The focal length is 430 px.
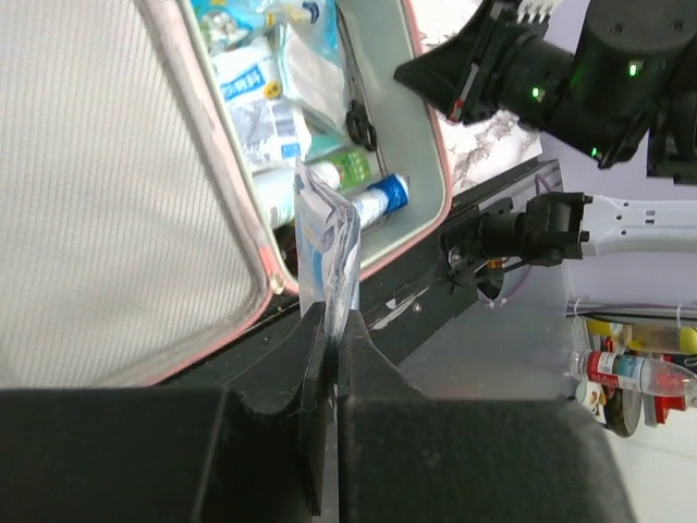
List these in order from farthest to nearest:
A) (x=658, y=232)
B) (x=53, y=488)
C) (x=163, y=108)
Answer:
1. (x=658, y=232)
2. (x=163, y=108)
3. (x=53, y=488)

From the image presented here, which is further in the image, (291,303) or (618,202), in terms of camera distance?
(618,202)

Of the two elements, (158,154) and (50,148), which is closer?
(50,148)

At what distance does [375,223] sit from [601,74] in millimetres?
228

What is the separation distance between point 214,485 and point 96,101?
261 millimetres

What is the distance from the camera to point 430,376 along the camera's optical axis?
0.544 m

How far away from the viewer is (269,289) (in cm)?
30.1

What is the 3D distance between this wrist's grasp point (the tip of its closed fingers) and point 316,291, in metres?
0.015

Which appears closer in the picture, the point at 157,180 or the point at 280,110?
the point at 157,180

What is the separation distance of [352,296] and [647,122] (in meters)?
0.271

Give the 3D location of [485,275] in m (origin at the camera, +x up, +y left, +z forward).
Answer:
(-0.012, -0.195, 0.621)

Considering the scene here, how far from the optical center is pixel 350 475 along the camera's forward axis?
0.098 feet

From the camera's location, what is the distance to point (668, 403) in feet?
4.035

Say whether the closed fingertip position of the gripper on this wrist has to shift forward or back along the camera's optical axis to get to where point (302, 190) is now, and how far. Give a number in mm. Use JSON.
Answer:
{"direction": "forward", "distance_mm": 29}

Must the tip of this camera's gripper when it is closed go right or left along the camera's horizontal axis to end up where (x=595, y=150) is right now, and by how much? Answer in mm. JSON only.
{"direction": "right", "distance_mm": 183}

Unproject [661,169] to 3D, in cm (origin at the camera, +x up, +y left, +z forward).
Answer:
(6.8, -21.5, 29.3)

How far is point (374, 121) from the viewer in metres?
0.446

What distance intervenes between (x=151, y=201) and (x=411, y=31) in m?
0.290

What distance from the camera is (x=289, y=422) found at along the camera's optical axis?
0.054m

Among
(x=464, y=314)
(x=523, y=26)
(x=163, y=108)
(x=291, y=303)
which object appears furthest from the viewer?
(x=464, y=314)

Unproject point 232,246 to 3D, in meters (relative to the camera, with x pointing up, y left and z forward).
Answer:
(0.014, 0.081, 0.290)

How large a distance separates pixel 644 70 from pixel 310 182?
0.205m

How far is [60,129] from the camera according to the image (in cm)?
22.6

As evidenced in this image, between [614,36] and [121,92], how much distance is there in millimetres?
276

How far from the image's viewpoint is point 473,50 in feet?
1.090

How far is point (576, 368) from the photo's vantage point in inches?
33.96

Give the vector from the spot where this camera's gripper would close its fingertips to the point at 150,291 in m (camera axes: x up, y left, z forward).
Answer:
(0.003, 0.122, 0.121)
